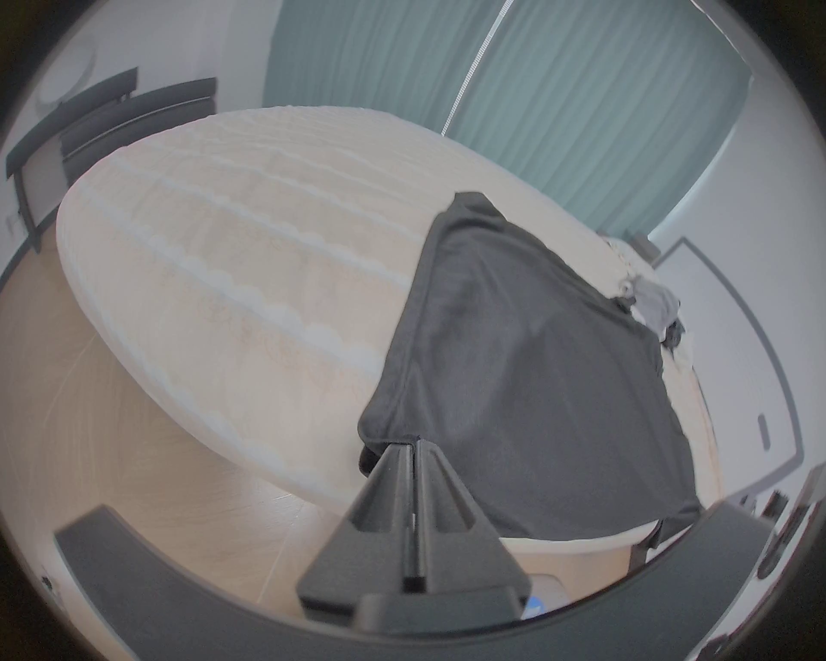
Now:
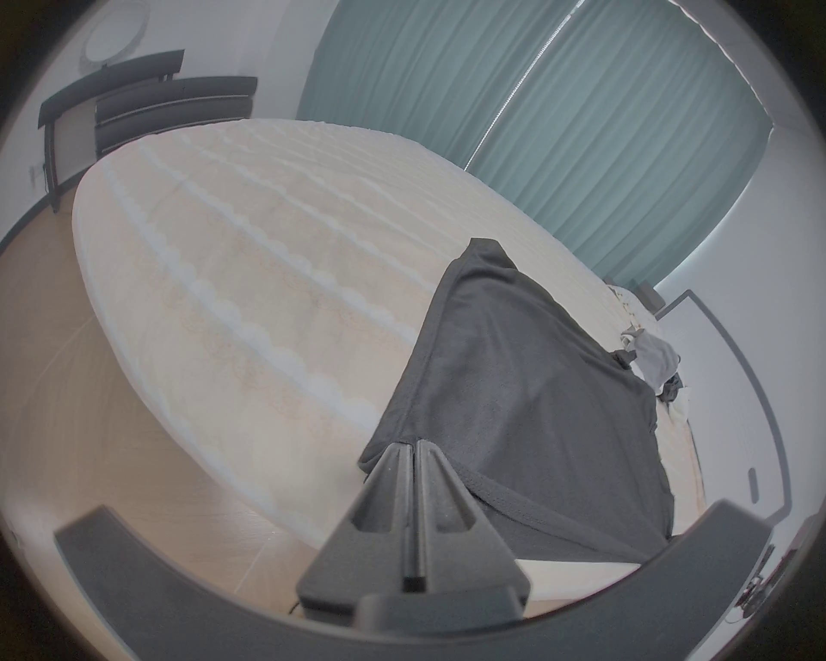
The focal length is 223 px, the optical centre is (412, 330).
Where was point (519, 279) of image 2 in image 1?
[508, 228]
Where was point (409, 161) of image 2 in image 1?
[383, 130]
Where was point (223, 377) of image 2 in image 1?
[220, 339]
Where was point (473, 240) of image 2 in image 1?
[457, 194]
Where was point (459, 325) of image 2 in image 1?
[452, 269]
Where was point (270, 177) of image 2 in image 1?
[245, 159]
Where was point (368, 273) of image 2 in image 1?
[354, 230]
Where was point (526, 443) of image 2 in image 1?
[535, 377]
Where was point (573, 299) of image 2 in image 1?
[566, 248]
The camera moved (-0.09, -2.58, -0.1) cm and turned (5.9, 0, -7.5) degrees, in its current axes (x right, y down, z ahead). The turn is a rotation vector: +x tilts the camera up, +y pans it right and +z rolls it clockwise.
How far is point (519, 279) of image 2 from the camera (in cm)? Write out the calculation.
Match in image 1: (508, 228)
Lens distortion: too large to triangulate
Depth by eye: about 32.1 cm
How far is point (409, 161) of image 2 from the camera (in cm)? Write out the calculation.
Match in image 1: (383, 130)
Lens distortion: too large to triangulate
Depth by eye: about 60.6 cm
